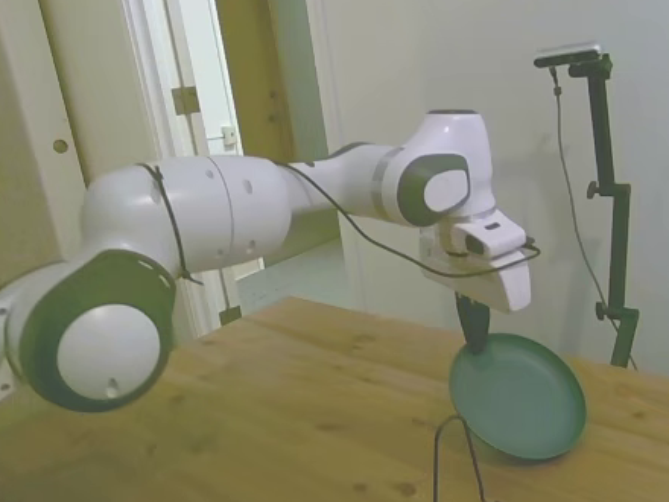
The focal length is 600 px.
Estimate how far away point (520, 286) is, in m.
0.734
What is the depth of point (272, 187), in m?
0.545
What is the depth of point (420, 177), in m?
0.663
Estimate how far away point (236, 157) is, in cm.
54.4
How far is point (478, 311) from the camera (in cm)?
81.6
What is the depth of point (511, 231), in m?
0.733
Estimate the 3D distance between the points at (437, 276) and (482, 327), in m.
0.096
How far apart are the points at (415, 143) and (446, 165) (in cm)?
4.5
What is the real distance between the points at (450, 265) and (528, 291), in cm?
12.0
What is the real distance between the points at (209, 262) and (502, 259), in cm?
35.0
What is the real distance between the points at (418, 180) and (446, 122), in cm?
9.2
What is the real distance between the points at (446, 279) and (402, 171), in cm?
23.2
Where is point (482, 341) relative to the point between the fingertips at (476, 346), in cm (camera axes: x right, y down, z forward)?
0.7, -0.8, -1.0
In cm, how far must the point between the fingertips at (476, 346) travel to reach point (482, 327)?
3.8
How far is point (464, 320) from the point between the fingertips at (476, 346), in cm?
4.5
